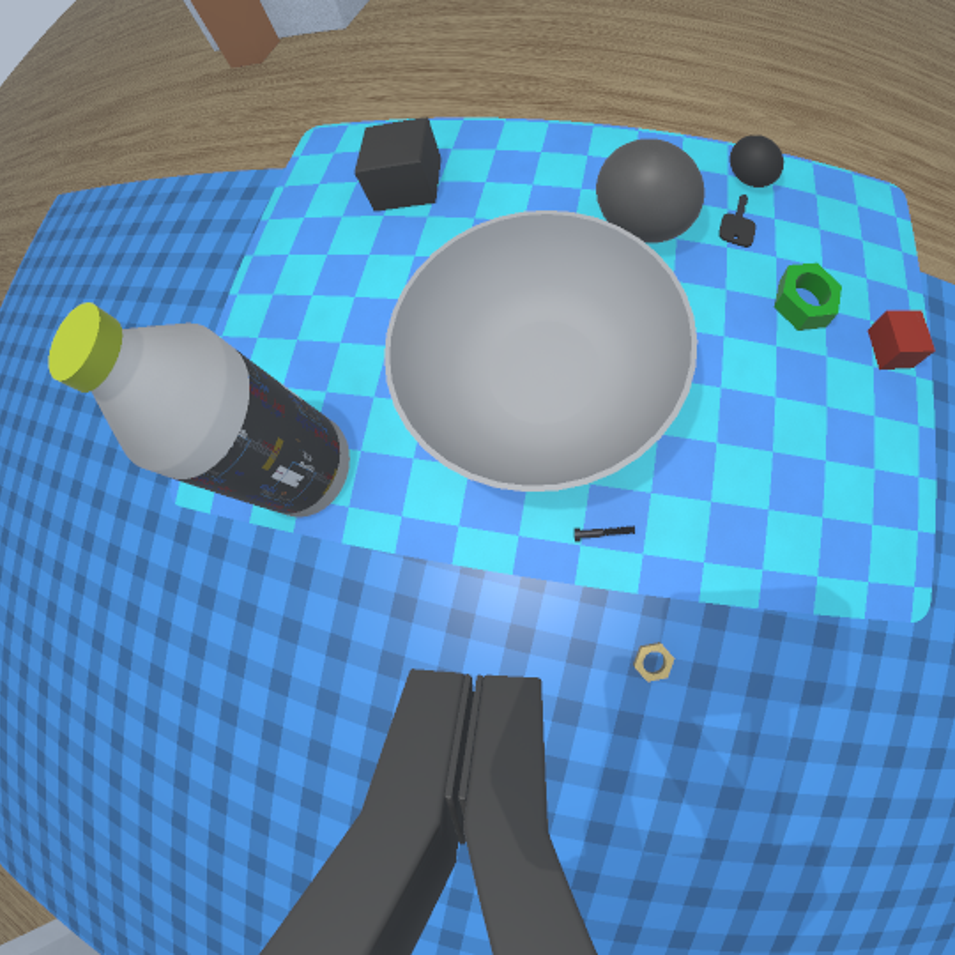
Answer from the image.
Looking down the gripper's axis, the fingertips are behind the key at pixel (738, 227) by 13 inches.
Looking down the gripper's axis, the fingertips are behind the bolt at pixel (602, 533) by 7 inches.
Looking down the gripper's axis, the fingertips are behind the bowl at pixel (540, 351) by 10 inches.
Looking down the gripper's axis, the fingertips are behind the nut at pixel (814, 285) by 11 inches.
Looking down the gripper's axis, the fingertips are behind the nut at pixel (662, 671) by 5 inches.
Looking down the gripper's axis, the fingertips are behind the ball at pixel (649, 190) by 11 inches.
